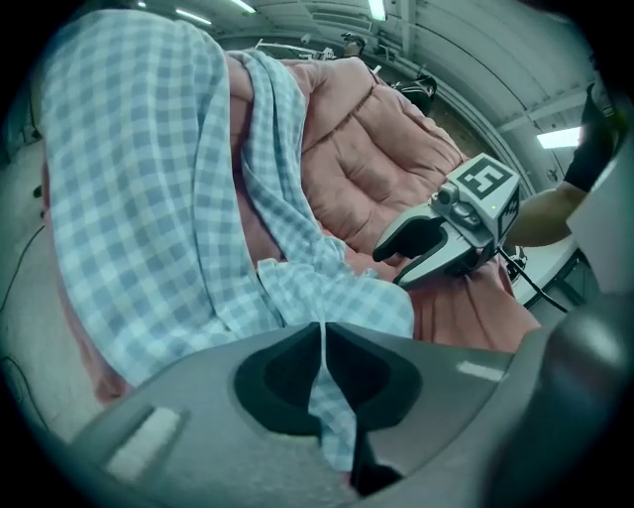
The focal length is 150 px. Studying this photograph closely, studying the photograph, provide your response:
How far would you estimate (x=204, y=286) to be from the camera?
0.340ft

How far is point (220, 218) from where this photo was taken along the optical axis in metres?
0.12

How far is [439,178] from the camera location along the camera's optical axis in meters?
0.35

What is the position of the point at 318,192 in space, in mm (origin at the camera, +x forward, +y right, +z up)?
(313, -5, 120)

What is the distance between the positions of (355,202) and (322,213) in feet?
0.27

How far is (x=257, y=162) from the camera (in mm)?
169

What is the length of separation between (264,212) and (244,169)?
6.4 centimetres

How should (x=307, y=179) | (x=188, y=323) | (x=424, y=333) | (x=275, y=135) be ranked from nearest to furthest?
(x=188, y=323) → (x=424, y=333) → (x=275, y=135) → (x=307, y=179)

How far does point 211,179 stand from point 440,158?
1.778 ft

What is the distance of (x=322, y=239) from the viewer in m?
0.26

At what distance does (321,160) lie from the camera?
0.32m

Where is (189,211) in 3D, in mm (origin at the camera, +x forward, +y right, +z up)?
(91, -99, 28)

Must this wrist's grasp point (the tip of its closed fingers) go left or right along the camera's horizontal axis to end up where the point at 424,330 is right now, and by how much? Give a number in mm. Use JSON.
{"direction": "right", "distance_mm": 118}

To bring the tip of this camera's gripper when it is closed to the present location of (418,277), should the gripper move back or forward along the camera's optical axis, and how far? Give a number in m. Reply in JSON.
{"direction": "forward", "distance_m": 0.025}

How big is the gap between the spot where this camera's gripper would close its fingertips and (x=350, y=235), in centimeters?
24.0

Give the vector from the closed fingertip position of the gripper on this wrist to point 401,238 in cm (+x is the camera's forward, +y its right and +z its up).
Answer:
(8.0, 10.2, 6.7)

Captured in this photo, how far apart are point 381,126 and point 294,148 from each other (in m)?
0.31

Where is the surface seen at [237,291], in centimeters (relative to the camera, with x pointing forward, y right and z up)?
(13.0, -8.0, -4.1)

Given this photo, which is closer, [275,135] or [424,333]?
[424,333]

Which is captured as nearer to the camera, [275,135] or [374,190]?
[275,135]

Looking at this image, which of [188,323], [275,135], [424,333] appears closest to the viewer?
[188,323]

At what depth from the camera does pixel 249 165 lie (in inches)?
6.60

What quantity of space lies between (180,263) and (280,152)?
0.605 feet

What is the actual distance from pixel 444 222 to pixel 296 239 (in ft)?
0.69

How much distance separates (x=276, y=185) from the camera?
19.7 cm

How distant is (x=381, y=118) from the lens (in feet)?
1.07
